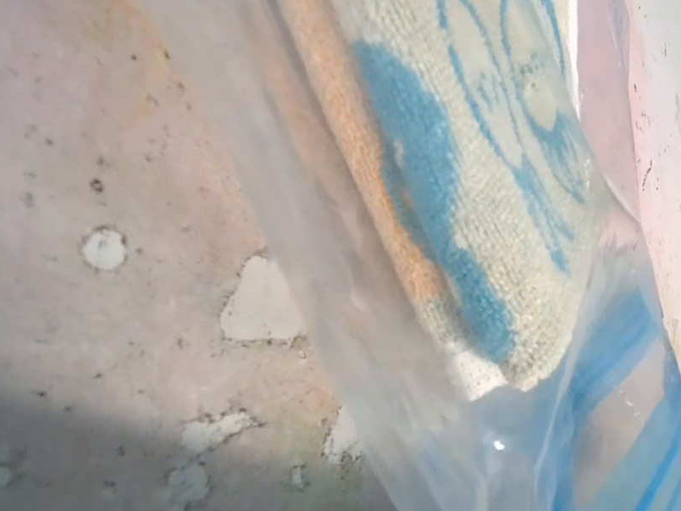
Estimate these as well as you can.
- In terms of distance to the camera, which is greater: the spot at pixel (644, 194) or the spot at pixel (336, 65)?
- The spot at pixel (644, 194), it's more distant.
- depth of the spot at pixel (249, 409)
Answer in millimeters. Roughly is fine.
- Maybe 118 millimeters.
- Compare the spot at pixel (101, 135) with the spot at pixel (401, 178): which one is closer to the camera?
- the spot at pixel (101, 135)
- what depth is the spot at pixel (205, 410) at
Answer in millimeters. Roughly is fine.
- It's 113 millimeters away.
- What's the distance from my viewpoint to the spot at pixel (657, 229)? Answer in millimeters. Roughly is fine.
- That's 331 millimeters.
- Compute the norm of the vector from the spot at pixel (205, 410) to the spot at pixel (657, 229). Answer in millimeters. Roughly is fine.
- That's roughly 315 millimeters.
